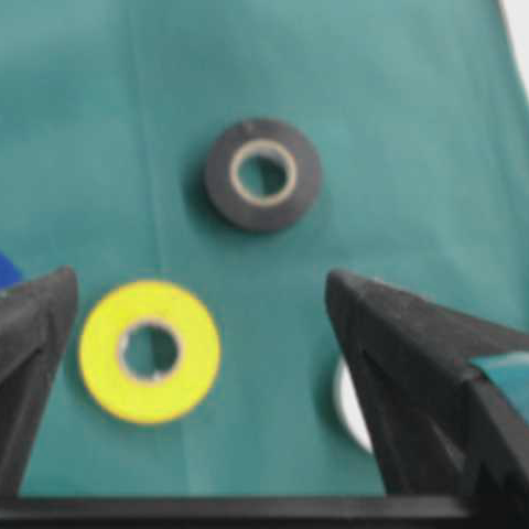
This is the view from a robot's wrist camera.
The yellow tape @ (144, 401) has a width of 7.6 cm.
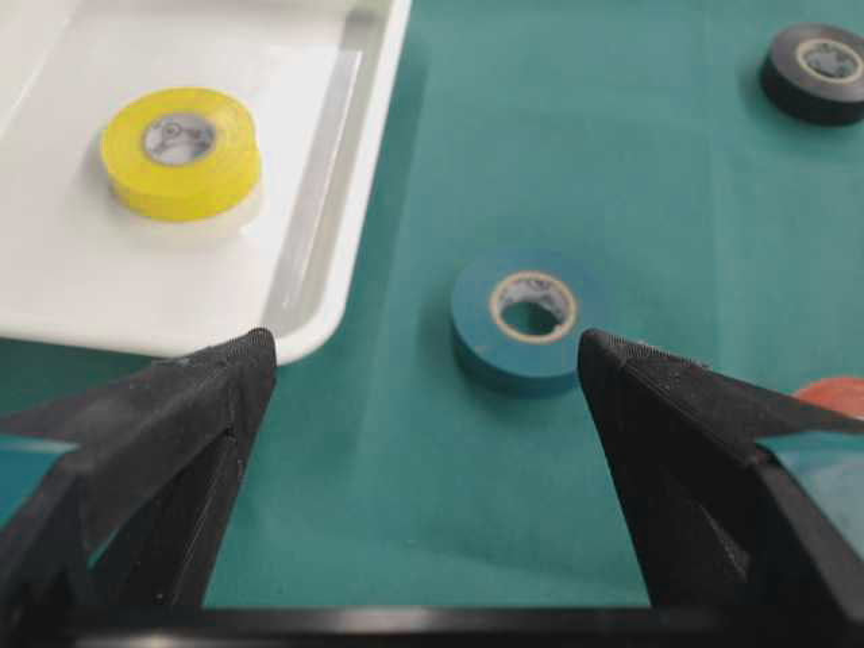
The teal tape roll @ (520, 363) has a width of 6.6 cm.
